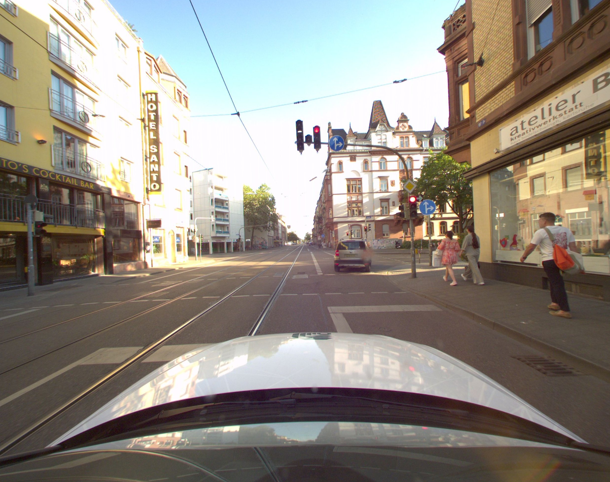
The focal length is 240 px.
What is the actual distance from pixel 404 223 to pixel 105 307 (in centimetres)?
4251

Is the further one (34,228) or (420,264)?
(420,264)

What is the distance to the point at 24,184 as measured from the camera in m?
11.1

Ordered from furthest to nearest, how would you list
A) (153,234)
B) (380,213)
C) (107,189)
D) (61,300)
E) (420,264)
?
1. (380,213)
2. (153,234)
3. (107,189)
4. (420,264)
5. (61,300)

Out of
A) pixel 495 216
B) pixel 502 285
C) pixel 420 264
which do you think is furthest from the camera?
pixel 420 264

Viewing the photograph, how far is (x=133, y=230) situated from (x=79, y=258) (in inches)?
137

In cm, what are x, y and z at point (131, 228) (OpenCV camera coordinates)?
(-1247, -91, 1752)

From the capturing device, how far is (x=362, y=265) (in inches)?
444

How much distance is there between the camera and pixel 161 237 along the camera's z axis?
69.8 ft

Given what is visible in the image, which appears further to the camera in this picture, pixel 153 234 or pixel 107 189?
pixel 153 234

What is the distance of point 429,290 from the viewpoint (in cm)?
696

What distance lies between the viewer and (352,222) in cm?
4196

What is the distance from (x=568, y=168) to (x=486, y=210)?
3168 millimetres

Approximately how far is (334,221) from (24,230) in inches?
1462

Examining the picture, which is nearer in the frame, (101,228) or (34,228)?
(34,228)

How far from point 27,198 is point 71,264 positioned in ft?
31.3

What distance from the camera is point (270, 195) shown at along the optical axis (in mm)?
71316

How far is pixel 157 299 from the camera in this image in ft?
23.9

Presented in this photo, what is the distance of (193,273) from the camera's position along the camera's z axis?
14.2 meters

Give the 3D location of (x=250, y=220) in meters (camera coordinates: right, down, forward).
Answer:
(-14.84, -5.51, 66.94)

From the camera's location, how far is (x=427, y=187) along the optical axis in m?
31.7

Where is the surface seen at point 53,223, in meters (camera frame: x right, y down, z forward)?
(-11.54, -0.81, 11.26)

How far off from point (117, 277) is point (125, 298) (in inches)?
306
